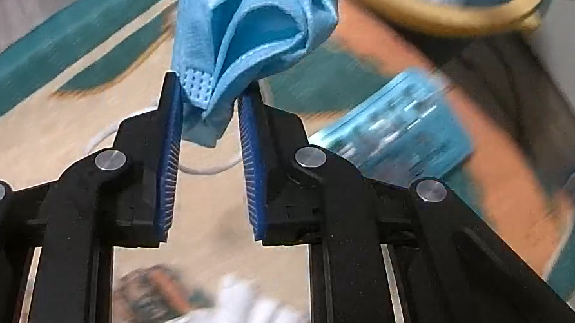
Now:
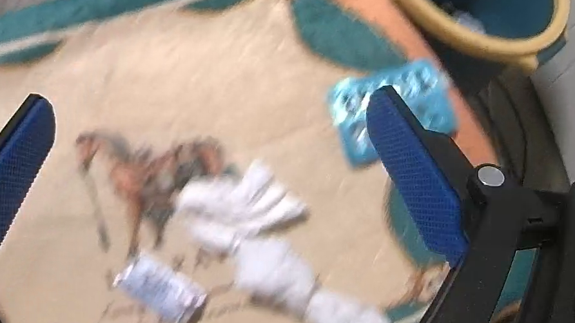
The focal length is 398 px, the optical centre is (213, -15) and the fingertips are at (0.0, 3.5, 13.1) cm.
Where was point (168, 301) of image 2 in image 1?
out of view
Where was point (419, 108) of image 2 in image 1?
[420, 141]
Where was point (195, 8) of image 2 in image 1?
[77, 85]
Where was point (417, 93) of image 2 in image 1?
[412, 121]
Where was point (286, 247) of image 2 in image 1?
out of view
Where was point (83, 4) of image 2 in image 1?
out of view
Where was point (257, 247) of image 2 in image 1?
out of view
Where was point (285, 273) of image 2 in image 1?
out of view
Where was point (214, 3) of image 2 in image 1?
[101, 71]
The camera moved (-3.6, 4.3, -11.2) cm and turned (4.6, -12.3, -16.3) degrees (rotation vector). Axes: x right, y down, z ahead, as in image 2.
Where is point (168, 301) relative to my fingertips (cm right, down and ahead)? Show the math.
Match in image 1: out of view, so can't triangulate
Depth ≈ 20.0 cm
Right of the camera ≈ -2.9 cm
Down from the camera ≈ 20.8 cm
From the fingertips = (right, down, depth) − fingertips = (-2.9, 20.8, 20.0) − (0.0, 3.5, 13.1) = (-2.9, 17.3, 6.9) cm
Between the fingers? no
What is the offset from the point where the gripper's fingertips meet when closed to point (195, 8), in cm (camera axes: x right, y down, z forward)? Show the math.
Match in image 1: (77, 85)
Lens distortion: small
Corrected for the turn = (77, 85) rotated by (-4.6, 12.3, 16.3) degrees = (139, 84)
Disparity in y = 84 − 8 = 76 px
Pixels from centre = 84 − (-15) = 99 px
Depth = (focal length × move down − pixels from centre × move ahead) / disparity = (398 × 4.3 − 99 × (-11.2)) / 76 = (1711.4 − (-1108.8)) / 76 = 2820.2 / 76 = 37.1 cm
Right of the camera = (x − centre x) × depth / focal length = (195 − 213) × 37.1 / 398 = -1.7 cm
Down from the camera = (y − centre y) × depth / focal length = (8 − (-15)) × 37.1 / 398 = 2.1 cm
From the fingertips = (right, down, depth) − fingertips = (-1.7, 2.1, 37.1) − (0.0, 3.5, 13.1) = (-1.7, -1.4, 24.0) cm
Between the fingers? no
